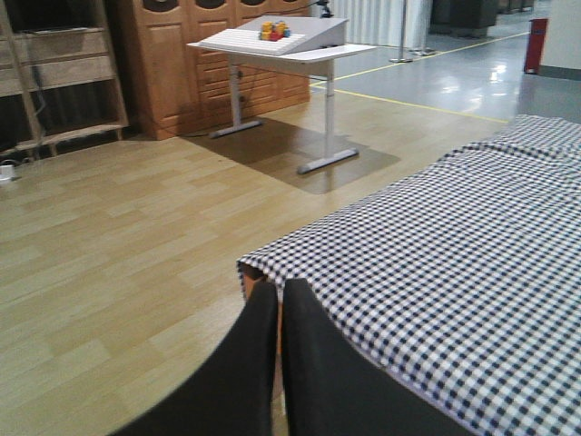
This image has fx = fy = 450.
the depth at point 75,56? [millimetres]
2797 mm
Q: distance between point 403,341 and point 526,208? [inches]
23.1 in
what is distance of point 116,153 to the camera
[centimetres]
309.0 cm
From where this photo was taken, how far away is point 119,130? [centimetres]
330.9 cm
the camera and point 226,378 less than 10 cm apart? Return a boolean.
true
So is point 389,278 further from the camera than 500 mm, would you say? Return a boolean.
true
